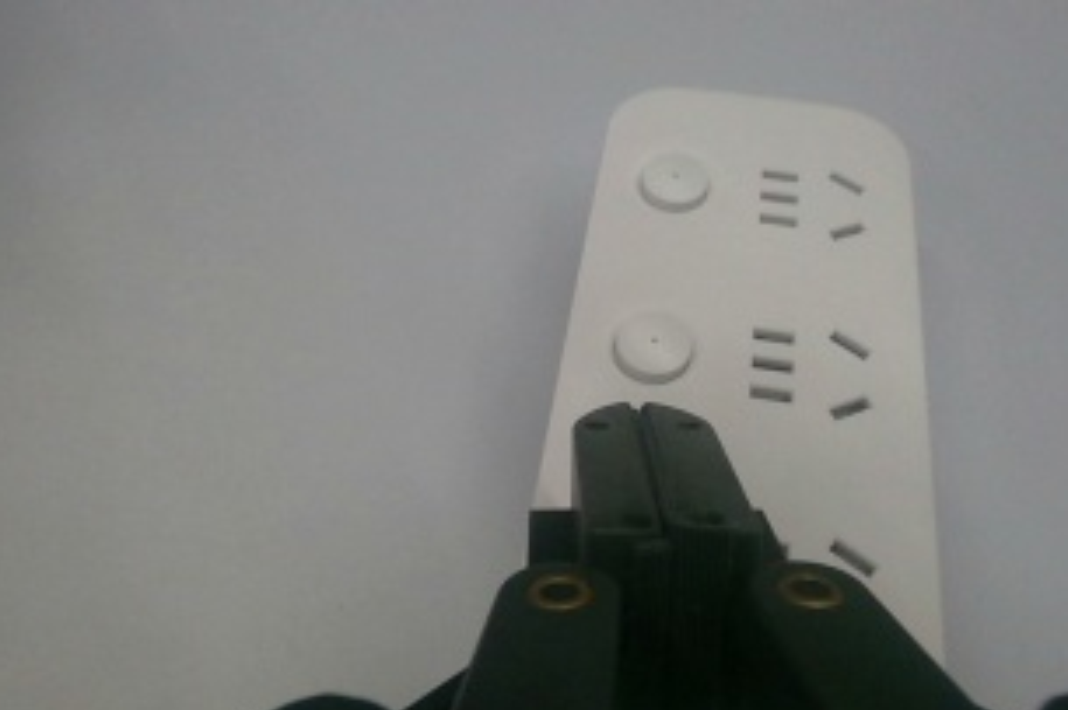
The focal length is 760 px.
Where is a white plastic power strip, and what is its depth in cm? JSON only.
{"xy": [845, 278], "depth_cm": 15.1}
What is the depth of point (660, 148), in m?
0.17
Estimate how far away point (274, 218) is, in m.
0.20
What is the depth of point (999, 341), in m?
0.18
